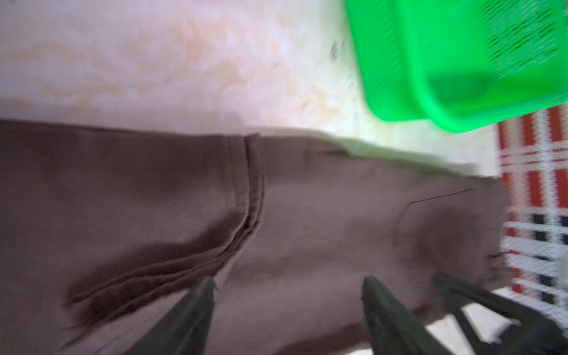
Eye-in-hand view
1. Compute the lateral displacement of the folded hem at (249, 197) from the center of the fingertips.
Options: 35 mm to the right | 35 mm to the left
35 mm to the left
2. Ignoring left-right and up-down, how far ahead of the fingers along the tool axis is the folded hem at (249, 197)?
Options: 96 mm | 21 mm | 204 mm | 45 mm
96 mm
